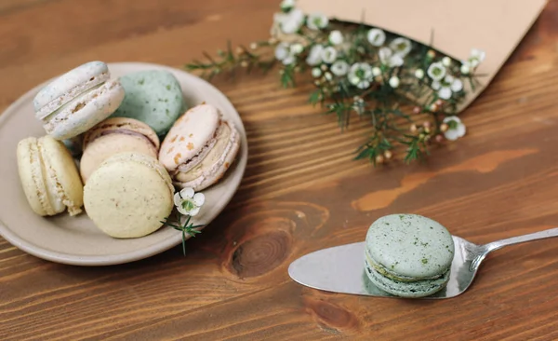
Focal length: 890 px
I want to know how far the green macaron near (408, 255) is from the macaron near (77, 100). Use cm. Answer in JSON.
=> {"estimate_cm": 18.6}
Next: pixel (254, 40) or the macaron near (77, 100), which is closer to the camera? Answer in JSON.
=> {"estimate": "macaron near (77, 100)"}
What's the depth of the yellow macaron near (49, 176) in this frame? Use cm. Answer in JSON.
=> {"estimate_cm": 45.9}
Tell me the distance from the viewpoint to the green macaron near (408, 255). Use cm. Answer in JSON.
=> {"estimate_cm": 41.6}
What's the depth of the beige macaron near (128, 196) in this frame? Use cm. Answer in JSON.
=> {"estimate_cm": 44.6}
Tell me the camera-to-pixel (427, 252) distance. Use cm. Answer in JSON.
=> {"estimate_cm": 41.7}
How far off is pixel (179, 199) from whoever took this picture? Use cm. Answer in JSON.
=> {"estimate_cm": 45.2}
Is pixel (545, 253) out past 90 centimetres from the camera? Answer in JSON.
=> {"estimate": false}
